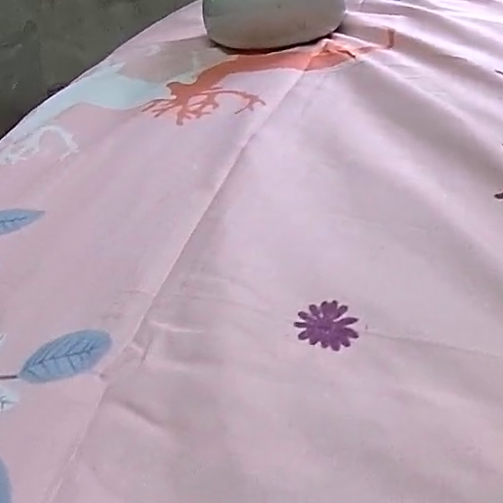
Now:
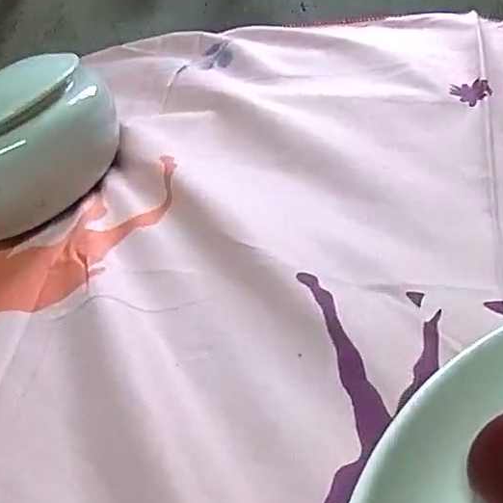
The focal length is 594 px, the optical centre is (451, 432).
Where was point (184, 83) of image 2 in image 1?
[373, 2]
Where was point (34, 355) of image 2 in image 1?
[315, 82]
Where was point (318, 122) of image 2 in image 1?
[480, 29]
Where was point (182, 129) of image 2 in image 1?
[385, 20]
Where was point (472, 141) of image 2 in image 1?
out of view
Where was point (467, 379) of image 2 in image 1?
out of view
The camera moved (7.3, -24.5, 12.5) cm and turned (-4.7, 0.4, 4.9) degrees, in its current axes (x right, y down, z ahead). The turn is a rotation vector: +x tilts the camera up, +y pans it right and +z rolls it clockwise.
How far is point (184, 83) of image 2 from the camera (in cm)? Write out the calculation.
Match in image 1: (373, 2)
Lens distortion: too large to triangulate
Depth ≈ 36.5 cm
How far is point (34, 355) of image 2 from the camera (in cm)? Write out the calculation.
Match in image 1: (315, 82)
Lens distortion: too large to triangulate
Depth ≈ 23.1 cm
